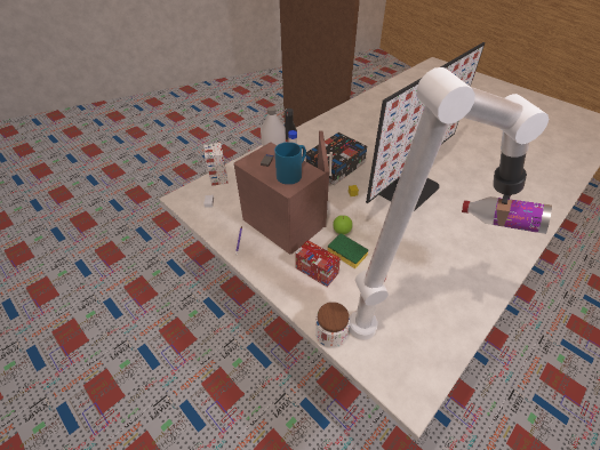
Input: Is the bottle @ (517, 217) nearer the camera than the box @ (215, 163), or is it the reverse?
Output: the bottle
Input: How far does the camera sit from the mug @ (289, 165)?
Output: ~1.02 metres
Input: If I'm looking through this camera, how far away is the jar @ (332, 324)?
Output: ~0.93 metres
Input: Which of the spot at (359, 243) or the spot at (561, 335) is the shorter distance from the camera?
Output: the spot at (359, 243)
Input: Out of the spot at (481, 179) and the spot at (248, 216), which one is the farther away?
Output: the spot at (481, 179)
